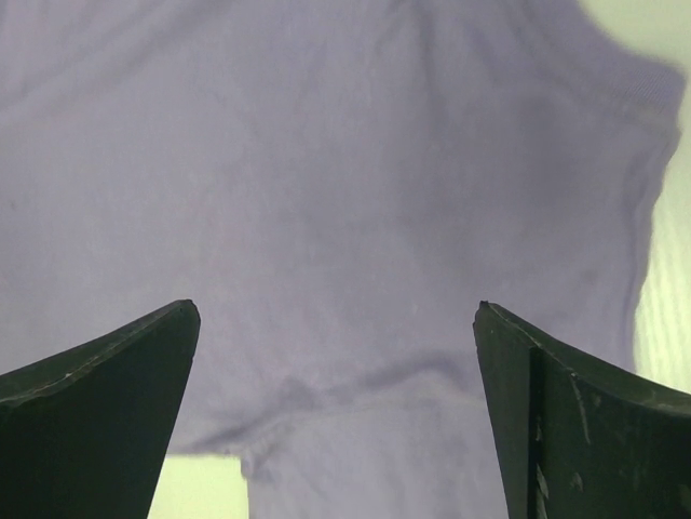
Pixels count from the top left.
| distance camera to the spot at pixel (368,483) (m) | 0.27 |
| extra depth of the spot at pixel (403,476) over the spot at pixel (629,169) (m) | 0.07 |
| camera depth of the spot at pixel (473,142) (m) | 0.21 |
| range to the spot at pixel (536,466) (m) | 0.10 |
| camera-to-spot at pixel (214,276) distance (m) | 0.29 |
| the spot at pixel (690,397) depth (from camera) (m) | 0.07 |
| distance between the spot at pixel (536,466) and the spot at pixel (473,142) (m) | 0.15 |
